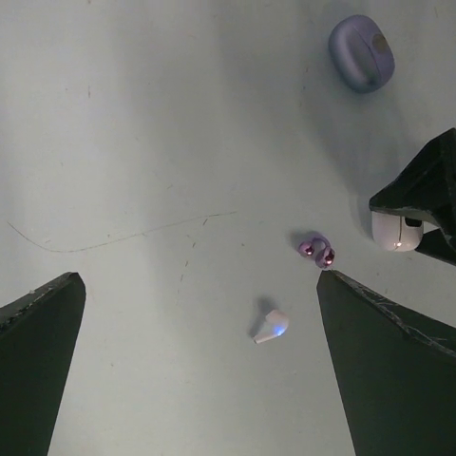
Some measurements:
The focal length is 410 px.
> If you extend the line from the seated white earbud located at (398, 230) through the purple earbud located at (326, 256) beyond the purple earbud located at (326, 256), does it keep heading left or right horizontally?
left
> Suppose a robot drags the purple earbud located at (326, 256) a little to the right. Relative to the image, is that toward the centre or away from the centre?
away from the centre
> Could the gripper sweep through the whole right half of the photo and hit the seated white earbud located at (398, 230)?
yes
